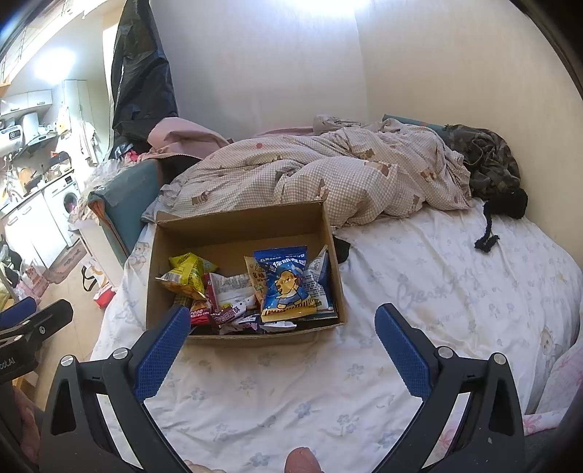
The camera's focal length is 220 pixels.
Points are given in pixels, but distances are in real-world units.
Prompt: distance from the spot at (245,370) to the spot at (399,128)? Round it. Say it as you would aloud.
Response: one hundred nineteen centimetres

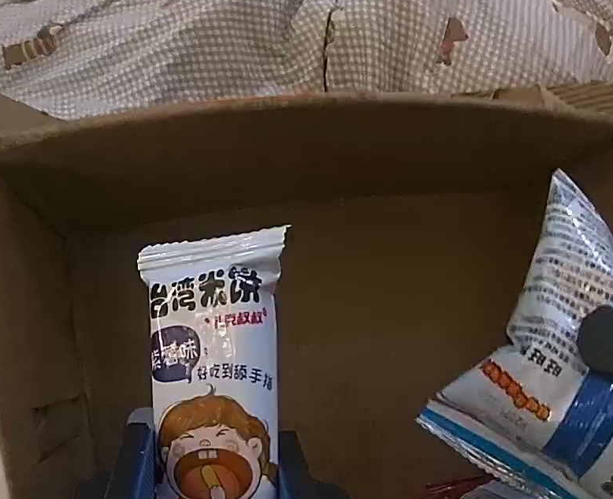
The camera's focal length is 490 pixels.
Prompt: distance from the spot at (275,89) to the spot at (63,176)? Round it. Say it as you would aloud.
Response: thirty-two centimetres

